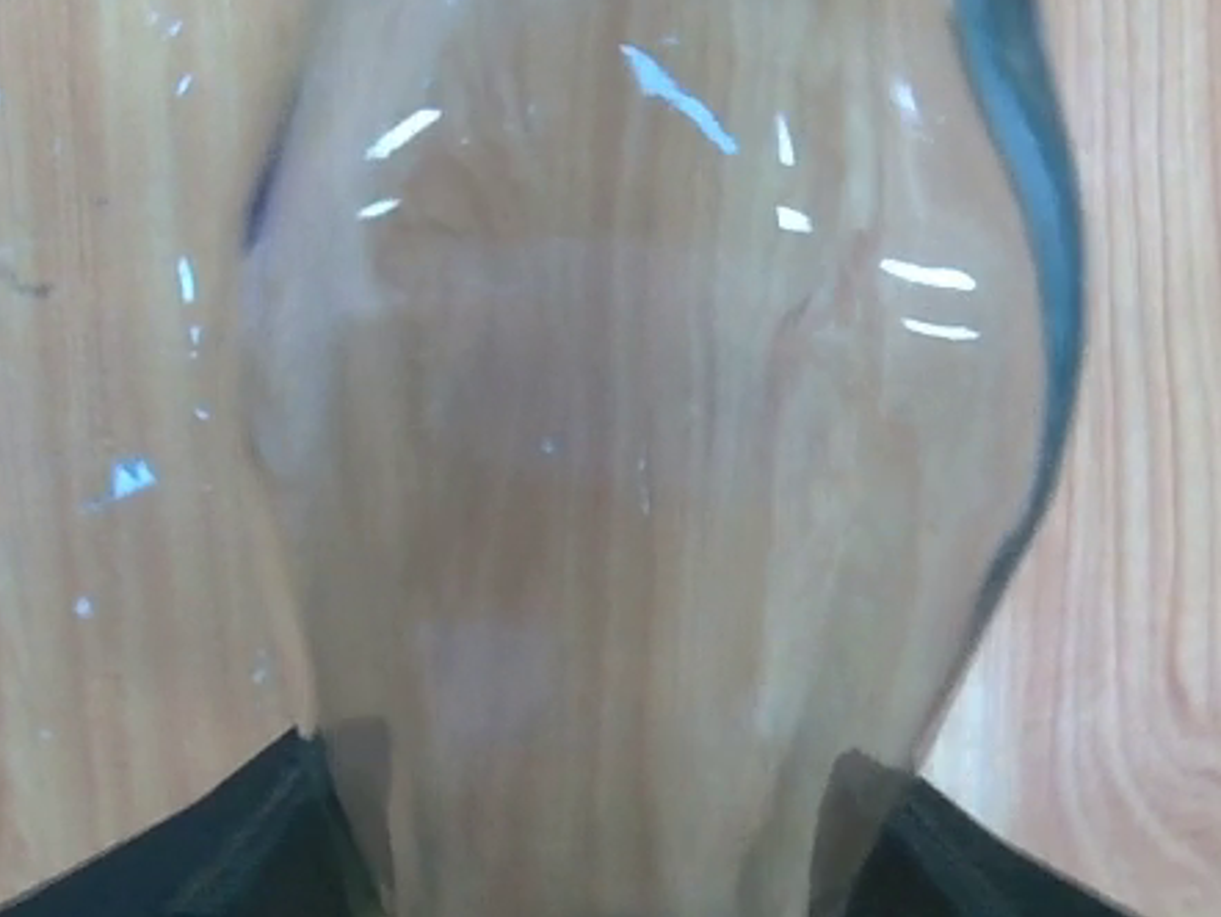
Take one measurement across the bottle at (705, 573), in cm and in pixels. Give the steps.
Actual size ≈ 14.2 cm
Endpoints: (288, 573), (1006, 573)
Size in the image = 1006 - 288 = 718 px
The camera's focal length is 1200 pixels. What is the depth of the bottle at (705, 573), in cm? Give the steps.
Distance from the camera = focal length × actual size / size in the image = 1200 × 14.2 / 718 = 23.7 cm
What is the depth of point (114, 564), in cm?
24.5
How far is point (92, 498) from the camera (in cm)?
24.4
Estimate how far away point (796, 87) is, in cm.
22.1
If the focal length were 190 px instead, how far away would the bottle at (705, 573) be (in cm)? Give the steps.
Distance from the camera = focal length × actual size / size in the image = 190 × 14.2 / 718 = 3.8 cm
